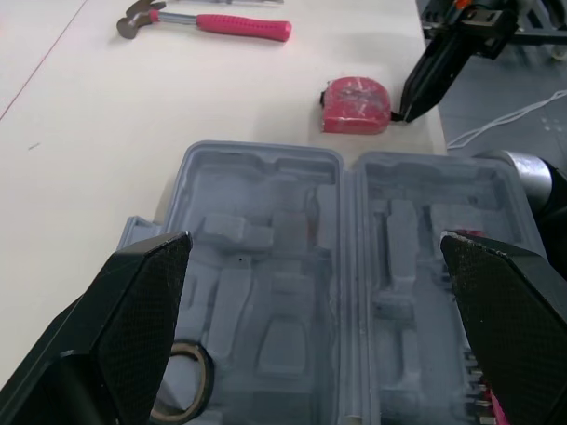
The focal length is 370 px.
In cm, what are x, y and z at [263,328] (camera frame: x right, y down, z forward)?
(-1.2, 6.9, 21.4)

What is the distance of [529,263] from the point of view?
7.1 cm

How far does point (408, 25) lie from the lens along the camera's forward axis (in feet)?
1.337

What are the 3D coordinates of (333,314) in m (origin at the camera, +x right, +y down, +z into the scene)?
(0.029, 0.060, 0.214)

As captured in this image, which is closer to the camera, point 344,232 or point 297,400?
point 297,400

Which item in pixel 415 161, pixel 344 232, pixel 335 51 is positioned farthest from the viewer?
pixel 335 51

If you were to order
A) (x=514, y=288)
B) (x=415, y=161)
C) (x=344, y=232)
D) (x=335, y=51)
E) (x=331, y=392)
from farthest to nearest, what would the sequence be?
(x=335, y=51) → (x=415, y=161) → (x=344, y=232) → (x=331, y=392) → (x=514, y=288)

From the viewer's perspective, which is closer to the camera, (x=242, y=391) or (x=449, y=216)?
(x=242, y=391)

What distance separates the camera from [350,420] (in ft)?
0.590

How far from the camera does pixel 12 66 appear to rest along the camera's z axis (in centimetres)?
37.8

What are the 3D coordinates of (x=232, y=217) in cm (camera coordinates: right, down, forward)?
(-3.5, 0.3, 24.6)

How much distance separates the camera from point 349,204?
0.249 metres

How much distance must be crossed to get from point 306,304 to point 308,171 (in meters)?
0.106

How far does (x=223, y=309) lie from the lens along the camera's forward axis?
0.708ft

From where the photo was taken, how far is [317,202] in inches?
10.07

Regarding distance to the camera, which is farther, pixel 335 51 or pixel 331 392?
pixel 335 51

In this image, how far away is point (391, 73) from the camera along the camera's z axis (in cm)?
36.1

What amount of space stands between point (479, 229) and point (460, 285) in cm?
17.2

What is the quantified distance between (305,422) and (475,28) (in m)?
0.278

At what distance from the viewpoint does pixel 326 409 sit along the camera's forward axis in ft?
0.617

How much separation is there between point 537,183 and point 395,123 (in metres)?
0.157

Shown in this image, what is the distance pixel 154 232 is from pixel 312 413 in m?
0.143

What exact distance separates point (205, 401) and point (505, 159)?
1.133 ft
